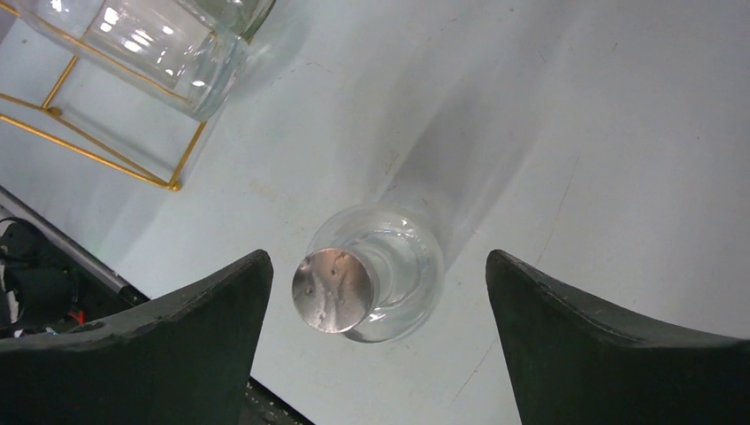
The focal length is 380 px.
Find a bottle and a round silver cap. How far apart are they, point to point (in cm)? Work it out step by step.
Bottle: at (371, 274), depth ≈ 14.7 cm
Round silver cap: at (332, 285), depth ≈ 14.7 cm
Offset in the image plane ≈ 1.6 cm
Depth offset = 14.7 - 14.7 = 0.0 cm
Distance = sqrt(offset in the image plane^2 + depth offset^2) = sqrt(1.6^2 + 0.0^2) = 1.6 cm
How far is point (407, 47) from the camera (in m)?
0.392
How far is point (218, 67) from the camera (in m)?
0.349
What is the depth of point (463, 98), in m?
0.379
